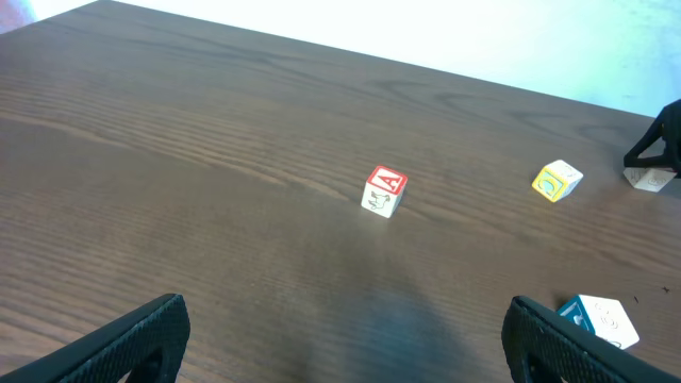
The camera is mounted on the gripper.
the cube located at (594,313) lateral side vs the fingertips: Right.
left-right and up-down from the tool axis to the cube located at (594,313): Right by 0.18 m, then down by 0.11 m.
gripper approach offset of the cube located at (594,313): 0.11 m.
